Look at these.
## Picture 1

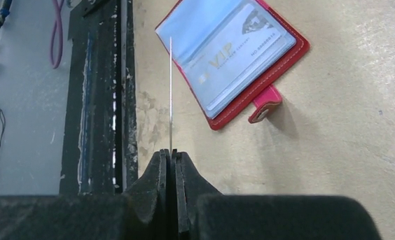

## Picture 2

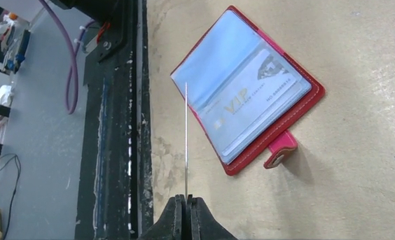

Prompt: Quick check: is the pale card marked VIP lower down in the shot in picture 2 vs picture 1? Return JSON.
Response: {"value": "yes"}

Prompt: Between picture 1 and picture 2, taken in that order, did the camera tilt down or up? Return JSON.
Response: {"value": "up"}

